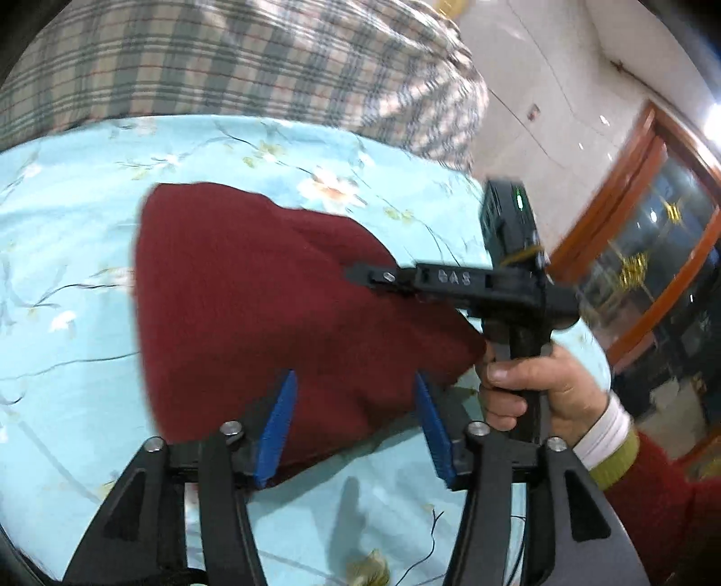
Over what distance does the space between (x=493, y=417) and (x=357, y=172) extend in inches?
16.47

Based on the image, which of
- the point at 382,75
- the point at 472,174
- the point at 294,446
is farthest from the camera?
the point at 472,174

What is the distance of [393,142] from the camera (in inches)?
22.31

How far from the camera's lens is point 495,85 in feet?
2.58

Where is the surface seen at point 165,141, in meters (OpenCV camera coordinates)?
(-0.258, -0.218, 0.267)

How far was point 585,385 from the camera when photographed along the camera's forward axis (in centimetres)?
13.7

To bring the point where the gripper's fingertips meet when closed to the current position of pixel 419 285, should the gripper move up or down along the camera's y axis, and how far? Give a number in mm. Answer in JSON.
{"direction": "up", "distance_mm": 44}

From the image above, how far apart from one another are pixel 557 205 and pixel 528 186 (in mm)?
304

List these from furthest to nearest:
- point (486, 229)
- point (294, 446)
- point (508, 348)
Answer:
point (486, 229) > point (508, 348) > point (294, 446)

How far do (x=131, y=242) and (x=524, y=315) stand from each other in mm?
328

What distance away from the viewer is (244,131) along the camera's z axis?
0.34m

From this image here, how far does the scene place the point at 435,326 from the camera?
18.1 centimetres

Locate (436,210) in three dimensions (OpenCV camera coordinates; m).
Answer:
(0.156, -0.176, 0.502)

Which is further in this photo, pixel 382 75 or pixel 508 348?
pixel 382 75

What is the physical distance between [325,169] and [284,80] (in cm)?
18.6

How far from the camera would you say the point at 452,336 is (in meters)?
0.18

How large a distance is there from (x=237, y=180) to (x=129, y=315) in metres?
0.22

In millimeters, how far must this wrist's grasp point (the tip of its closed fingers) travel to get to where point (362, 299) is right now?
62

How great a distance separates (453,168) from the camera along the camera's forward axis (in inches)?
28.45

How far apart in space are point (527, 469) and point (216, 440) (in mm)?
95

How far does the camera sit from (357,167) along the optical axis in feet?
1.48

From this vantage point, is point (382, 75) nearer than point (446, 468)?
No

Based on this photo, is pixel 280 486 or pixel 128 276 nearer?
pixel 280 486

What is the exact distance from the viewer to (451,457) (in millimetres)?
67

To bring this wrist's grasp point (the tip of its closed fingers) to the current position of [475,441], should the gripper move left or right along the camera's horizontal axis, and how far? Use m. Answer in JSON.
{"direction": "right", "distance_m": 0.035}

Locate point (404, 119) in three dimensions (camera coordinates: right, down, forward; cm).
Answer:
(11.4, -42.4, 54.2)

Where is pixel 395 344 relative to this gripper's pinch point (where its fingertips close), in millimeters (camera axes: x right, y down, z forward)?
(27, -7, 48)
